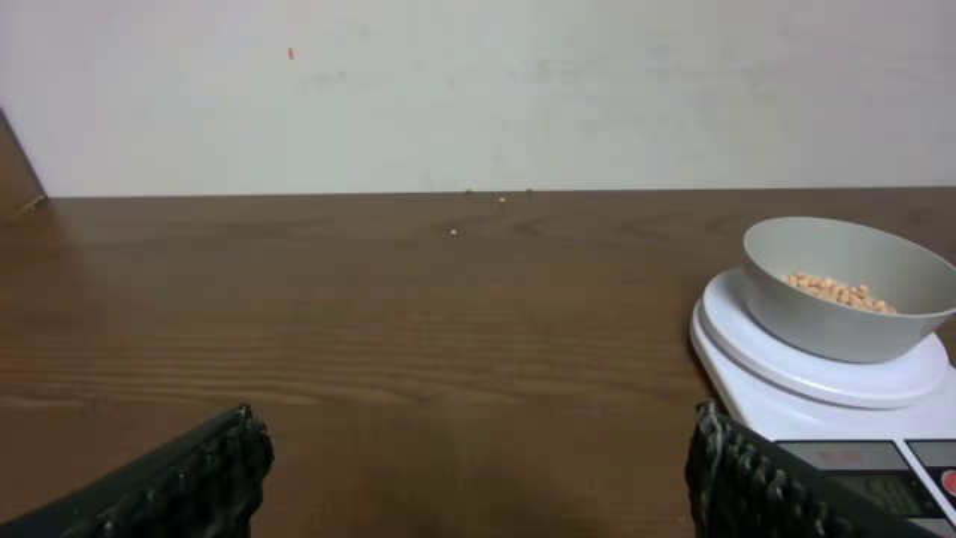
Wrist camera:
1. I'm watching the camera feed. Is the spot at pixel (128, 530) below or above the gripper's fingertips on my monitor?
below
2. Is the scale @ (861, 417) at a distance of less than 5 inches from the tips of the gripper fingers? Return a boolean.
false
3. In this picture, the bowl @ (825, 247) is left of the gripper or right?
right
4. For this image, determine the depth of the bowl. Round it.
14 inches
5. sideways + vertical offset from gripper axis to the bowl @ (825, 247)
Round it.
10 inches right, 3 inches down
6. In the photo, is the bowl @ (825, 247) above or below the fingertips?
above
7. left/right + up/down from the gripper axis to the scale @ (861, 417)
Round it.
8 inches right, 5 inches down
